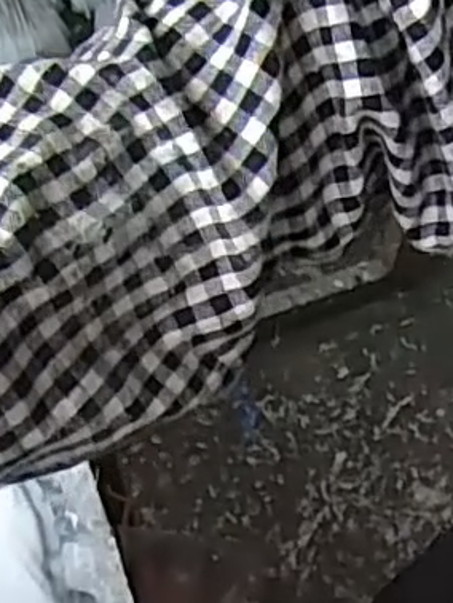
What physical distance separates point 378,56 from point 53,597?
0.22 m

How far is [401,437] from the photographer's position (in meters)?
1.16

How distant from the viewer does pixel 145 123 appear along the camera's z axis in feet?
0.84

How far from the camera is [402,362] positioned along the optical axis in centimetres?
121.2

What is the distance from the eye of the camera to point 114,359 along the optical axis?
0.855 ft

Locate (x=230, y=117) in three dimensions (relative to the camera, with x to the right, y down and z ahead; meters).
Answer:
(0.001, -0.049, 0.262)

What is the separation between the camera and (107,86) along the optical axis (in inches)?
9.90

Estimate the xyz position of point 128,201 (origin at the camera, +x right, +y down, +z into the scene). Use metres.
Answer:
(-0.026, -0.026, 0.254)

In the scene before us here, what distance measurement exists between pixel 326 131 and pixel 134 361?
89mm

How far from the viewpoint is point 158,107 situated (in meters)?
0.25

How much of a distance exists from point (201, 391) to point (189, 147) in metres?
0.07

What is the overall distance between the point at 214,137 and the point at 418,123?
8.2 centimetres

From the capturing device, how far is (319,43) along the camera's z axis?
0.907 feet

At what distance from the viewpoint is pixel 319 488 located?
1.11 meters

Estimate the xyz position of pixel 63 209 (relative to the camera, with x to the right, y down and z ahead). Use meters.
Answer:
(-0.041, -0.023, 0.243)

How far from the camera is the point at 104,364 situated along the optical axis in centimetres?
25.7

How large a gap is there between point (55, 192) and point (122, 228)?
0.02 meters

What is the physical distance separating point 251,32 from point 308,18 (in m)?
0.02
